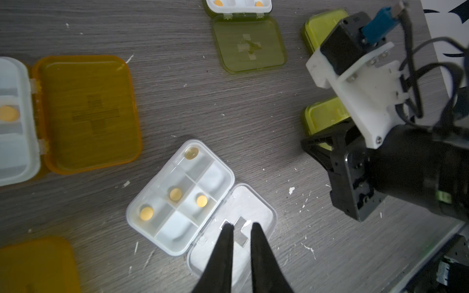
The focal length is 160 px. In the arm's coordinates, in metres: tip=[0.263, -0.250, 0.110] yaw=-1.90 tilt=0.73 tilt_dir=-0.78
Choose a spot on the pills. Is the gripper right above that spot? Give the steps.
Pills: at (201, 200)
Where the gripper would land: (209, 206)
Gap right in the image ~ -0.007 m
Gap up in the image ~ 0.006 m
Image right, in the arm's axes = (cos(yaw), sin(yaw)) = (cos(-1.90), sin(-1.90)) = (-0.323, -0.946)
Image up, in the arm's axes = (-sin(yaw), cos(yaw)) = (0.946, -0.323)
Move = gap right * image right + gap up * image up = -0.007 * (-0.323, -0.946) + 0.006 * (0.946, -0.323) = (0.008, 0.005) m
Target = tip + move = (0.263, -0.250) + (0.008, 0.005) = (0.271, -0.245) m
Length of the move = sqrt(0.008**2 + 0.005**2) = 0.009 m
Lined up (within 0.02 m)? 0.009 < 0.02, so yes
